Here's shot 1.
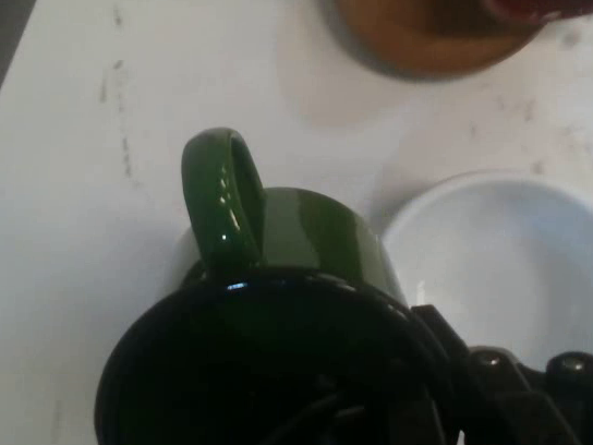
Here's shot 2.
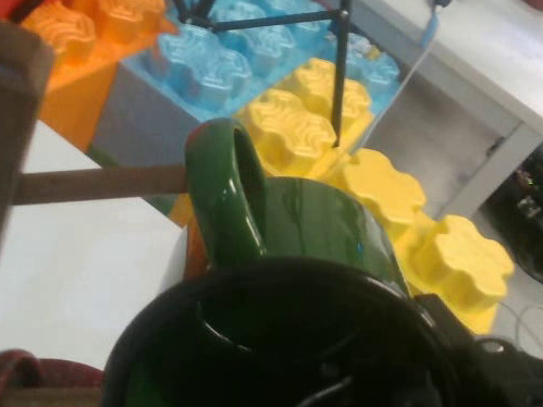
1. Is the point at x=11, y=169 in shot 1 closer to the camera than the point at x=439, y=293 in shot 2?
yep
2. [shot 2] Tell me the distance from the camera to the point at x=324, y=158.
100.4 cm
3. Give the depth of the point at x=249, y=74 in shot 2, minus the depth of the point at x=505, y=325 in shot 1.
61.3 cm
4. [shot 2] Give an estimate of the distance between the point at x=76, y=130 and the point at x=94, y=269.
52.7 cm
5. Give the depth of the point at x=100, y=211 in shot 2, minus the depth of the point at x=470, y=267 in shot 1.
16.9 cm
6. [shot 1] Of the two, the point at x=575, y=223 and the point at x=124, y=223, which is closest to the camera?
the point at x=575, y=223
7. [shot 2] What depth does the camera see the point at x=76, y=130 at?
101.0 cm
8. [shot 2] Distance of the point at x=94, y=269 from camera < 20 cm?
nope
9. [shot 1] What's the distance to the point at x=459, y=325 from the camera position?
40.4 cm
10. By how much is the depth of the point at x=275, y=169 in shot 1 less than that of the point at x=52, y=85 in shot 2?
46.6 cm
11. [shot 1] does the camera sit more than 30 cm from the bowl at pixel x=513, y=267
yep
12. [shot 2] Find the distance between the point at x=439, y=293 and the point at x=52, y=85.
58.6 cm
